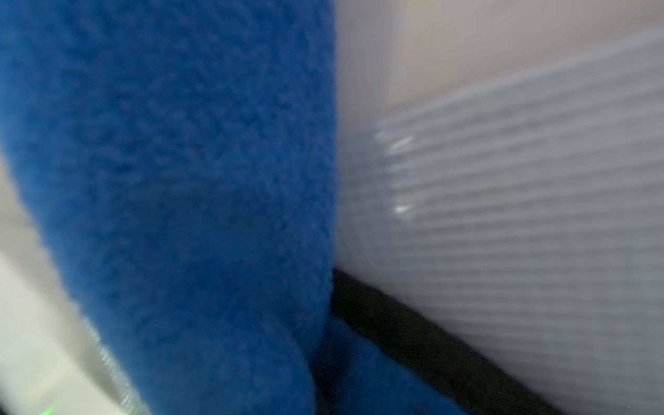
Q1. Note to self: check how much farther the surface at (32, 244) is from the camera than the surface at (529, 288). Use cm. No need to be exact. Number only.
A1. 9

